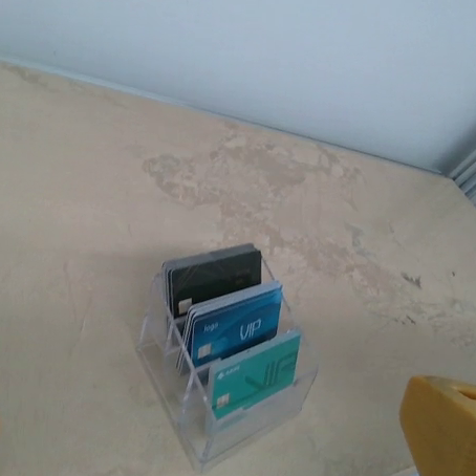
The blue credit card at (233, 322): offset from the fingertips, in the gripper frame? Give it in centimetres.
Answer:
2.8 centimetres to the right, 9.9 centimetres down, 16.5 centimetres forward
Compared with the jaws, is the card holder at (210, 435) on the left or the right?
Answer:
Right
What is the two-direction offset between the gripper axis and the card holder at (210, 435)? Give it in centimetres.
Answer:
1.1 centimetres to the right, 15.0 centimetres down
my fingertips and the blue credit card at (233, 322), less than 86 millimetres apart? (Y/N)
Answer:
N
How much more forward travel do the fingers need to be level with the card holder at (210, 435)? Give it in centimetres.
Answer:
Roughly 11.3 centimetres
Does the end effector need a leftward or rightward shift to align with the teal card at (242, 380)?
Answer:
Right
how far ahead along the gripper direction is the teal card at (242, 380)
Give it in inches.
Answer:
Roughly 5.5 inches
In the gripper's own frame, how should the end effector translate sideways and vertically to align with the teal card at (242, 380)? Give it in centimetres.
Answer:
3.3 centimetres to the right, 13.0 centimetres down
